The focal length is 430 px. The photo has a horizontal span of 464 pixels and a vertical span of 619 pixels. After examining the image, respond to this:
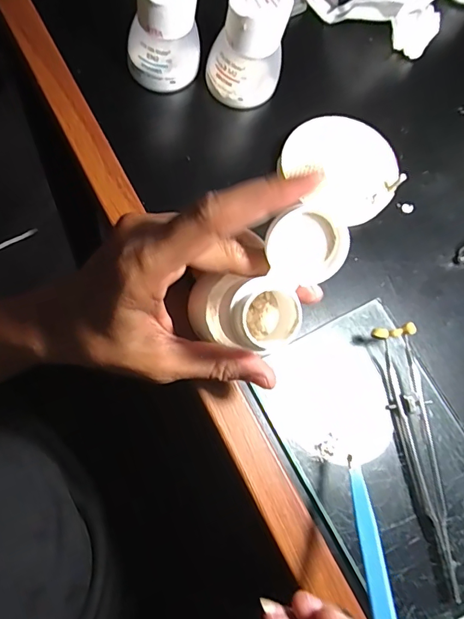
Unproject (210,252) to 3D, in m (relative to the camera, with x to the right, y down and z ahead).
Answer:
(-0.012, -0.027, 0.212)

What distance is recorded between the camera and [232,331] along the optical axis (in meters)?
0.21

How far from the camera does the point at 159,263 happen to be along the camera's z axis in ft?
0.63

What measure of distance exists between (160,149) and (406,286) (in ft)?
0.70

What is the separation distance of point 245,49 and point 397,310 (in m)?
0.19

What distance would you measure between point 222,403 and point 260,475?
45mm

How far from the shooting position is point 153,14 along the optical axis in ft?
0.87

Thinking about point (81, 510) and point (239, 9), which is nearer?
point (239, 9)

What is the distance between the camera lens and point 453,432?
0.903 ft

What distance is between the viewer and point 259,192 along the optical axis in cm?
18.3

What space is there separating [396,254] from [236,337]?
154 mm

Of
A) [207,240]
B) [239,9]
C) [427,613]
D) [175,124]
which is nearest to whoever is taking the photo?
[207,240]

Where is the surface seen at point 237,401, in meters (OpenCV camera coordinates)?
(0.002, 0.055, 0.255)

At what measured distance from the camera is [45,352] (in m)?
0.24

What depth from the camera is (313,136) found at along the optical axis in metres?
0.31

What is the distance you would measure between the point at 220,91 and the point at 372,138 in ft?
0.36

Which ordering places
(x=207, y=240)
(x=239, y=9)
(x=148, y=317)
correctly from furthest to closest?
(x=239, y=9) → (x=148, y=317) → (x=207, y=240)

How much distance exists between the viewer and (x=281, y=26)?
28.2 centimetres

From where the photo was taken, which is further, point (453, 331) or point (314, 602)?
point (453, 331)

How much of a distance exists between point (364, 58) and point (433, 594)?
0.37 metres

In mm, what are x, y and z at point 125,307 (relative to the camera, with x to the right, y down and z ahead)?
(-52, 0, 202)

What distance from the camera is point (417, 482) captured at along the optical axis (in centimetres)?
25.9

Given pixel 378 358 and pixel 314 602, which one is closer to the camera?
pixel 314 602
